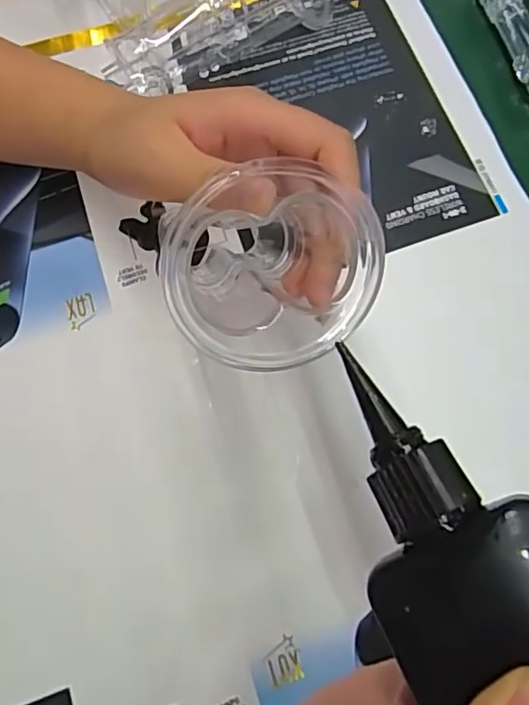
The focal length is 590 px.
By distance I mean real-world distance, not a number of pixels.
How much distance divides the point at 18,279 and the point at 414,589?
0.244 metres

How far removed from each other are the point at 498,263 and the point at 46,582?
0.275 meters

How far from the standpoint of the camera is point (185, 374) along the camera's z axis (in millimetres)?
314

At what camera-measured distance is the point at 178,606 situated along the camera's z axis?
30.5 cm

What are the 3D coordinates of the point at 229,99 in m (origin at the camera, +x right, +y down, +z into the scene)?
(-0.013, -0.098, 0.205)

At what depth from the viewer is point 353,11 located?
0.340 m

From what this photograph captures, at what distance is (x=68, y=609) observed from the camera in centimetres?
30.3

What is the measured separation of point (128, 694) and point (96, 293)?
18.2cm

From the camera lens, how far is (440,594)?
6.71 inches

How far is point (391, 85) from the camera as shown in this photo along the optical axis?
33.5 cm

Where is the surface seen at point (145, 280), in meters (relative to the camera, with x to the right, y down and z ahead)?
(-0.064, -0.045, 0.315)

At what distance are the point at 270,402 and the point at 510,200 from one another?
175mm

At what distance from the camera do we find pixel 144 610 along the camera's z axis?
1.000 feet

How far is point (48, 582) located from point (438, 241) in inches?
10.18

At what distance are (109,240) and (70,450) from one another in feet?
0.361

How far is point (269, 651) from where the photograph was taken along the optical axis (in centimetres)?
30.2

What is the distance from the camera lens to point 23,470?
1.014 ft

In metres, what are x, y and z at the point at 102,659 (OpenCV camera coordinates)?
(-0.073, 0.128, 0.300)
